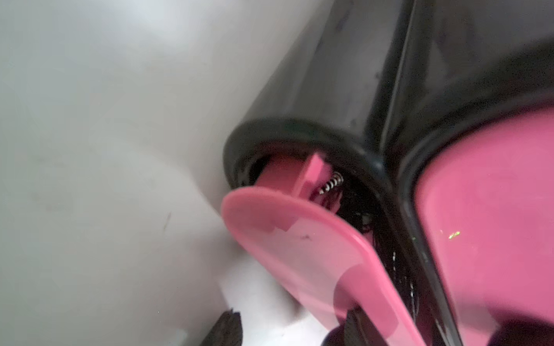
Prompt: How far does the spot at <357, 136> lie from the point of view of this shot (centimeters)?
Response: Looks like 6.0 cm.

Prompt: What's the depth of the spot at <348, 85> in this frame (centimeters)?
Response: That's 6.9 cm.

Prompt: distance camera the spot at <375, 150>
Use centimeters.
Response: Roughly 5.9 cm.

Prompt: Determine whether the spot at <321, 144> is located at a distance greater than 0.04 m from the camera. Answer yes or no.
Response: yes

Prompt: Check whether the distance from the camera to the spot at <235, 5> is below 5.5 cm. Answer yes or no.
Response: no

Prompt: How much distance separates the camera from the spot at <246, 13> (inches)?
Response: It's 4.6 in away.

